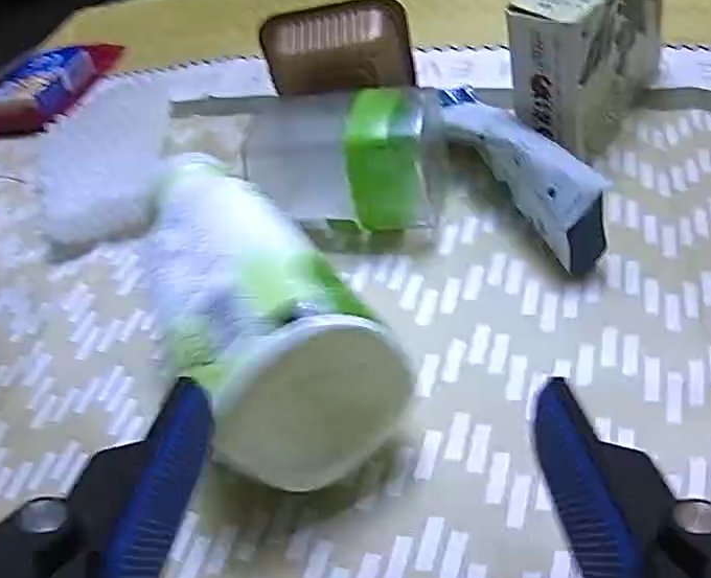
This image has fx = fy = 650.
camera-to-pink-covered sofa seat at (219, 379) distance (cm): Not in view
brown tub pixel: (340, 45)
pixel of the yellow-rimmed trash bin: Yellow-rimmed trash bin not found
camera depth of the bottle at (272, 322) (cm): 15
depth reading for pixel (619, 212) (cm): 24
